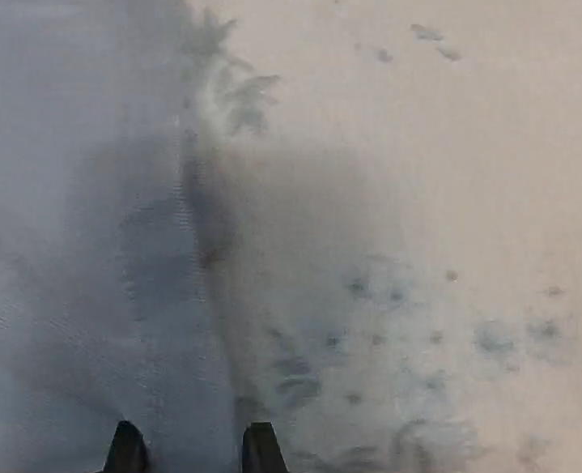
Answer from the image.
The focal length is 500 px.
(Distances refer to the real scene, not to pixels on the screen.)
**Question:** Estimate the distance that separates the point at <103, 405> and the point at <451, 183>. Reply in plain English.
**Answer:** Just about 12.7 cm.

**Question:** distance from camera to the point at <292, 379>? Reply in plain English.
**Answer:** Roughly 13.4 cm from the viewpoint.

**Question:** Judge whether the point at <105, 441> lies more than 20 cm away from the camera. (yes/no)
**Answer:** no

**Question:** distance from the point at <105, 441> to the point at <426, 282>? Reply in plain English.
**Answer:** Just about 10.4 cm.

**Question:** Depth reading at the point at <451, 183>? Reply in plain English.
**Answer:** Depth: 15.7 cm.

**Question:** The point at <237, 36> and the point at <426, 282>: which one is nearer to the camera? Reply in plain English.
**Answer:** The point at <426, 282>, by the look of it.

**Question:** Tell me if the point at <492, 103> is farther away than the point at <103, 405>. (yes/no)
**Answer:** yes

**Question:** The point at <237, 36> and the point at <492, 103>: distance? Reply in plain English.
**Answer:** That's roughly 9.7 cm.

